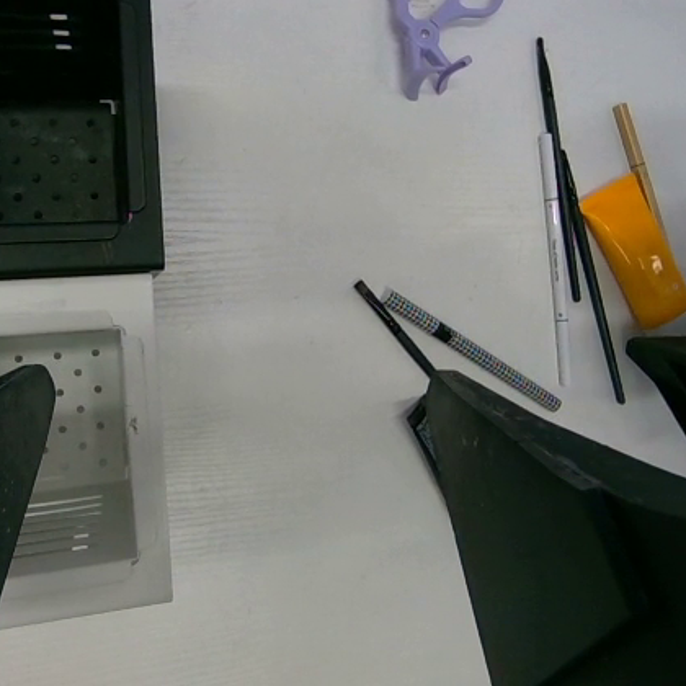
Which object has less sideways clearance from the picture's right border, the houndstooth pencil at (x=397, y=304) or the long thin black pencil at (x=569, y=203)? the long thin black pencil
Suppose this photo were printed on window glass so it reads correctly from indoors. Seen from indoors, is the houndstooth pencil at (x=397, y=304) to the right or left of the long thin black pencil at (x=569, y=203)? left
